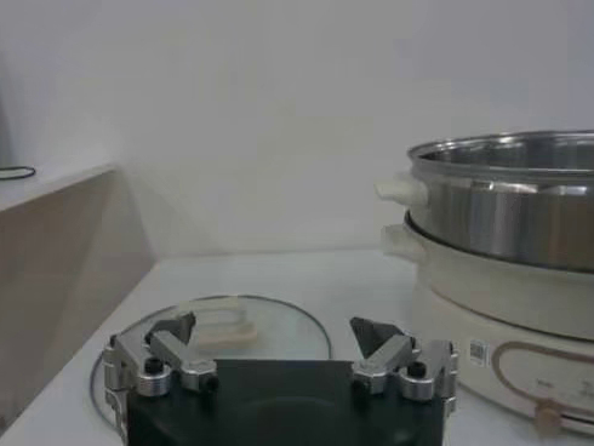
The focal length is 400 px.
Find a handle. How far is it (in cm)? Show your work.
Location: (404, 190)
Edges: (376, 189), (427, 189)
Size in the image = 427 - 376 = 51 px
Physical size ≈ 4.7 cm
Distance from the camera = focal length × physical size / size in the image = 400 × 4.7 / 51 = 36.9 cm
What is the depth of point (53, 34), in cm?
73.7
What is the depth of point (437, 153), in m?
0.473
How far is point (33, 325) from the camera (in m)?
0.912
